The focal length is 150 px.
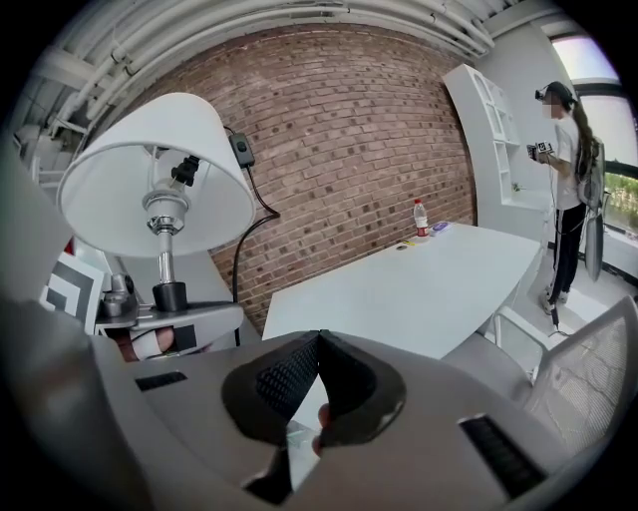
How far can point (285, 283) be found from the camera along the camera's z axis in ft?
3.019

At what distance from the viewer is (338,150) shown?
746 millimetres

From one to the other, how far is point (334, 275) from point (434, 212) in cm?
92.4

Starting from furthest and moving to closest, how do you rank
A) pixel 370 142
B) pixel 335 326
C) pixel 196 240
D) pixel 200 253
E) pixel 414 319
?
pixel 370 142, pixel 200 253, pixel 335 326, pixel 414 319, pixel 196 240

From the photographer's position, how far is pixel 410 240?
789mm

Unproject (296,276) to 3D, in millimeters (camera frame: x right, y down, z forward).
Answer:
(-148, 136, 918)

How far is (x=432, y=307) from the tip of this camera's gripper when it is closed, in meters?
0.420

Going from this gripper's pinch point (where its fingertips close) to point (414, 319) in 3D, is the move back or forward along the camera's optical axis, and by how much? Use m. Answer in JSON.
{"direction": "forward", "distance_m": 0.245}

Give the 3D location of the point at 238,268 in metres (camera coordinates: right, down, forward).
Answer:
(-0.492, 0.085, 0.842)

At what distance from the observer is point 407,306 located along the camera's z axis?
402 mm

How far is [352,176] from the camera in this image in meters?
0.801

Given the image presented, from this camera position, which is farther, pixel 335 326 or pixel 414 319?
pixel 335 326

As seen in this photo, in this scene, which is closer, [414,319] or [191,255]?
[414,319]

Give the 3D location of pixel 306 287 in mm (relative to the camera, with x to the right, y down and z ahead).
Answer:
(-68, 159, 713)

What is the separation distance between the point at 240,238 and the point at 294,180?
43.8 cm

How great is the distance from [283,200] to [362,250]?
0.560 metres

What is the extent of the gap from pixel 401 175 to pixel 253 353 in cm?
110.9

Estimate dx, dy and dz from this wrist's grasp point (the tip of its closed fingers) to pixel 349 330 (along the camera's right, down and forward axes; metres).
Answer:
(0.090, 0.165, 0.297)

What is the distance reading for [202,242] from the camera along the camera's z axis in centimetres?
21.5

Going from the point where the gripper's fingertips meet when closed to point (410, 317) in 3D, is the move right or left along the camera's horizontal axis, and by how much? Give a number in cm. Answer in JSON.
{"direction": "right", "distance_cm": 25.3}

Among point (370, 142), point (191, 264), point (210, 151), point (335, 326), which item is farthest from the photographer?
point (370, 142)

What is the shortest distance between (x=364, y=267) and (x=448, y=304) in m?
0.400

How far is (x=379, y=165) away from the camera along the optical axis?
2.638 ft

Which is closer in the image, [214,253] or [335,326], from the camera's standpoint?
[335,326]

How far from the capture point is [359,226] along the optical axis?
35.10 inches

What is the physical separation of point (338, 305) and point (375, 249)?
0.569 metres

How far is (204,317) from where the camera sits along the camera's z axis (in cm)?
10.6
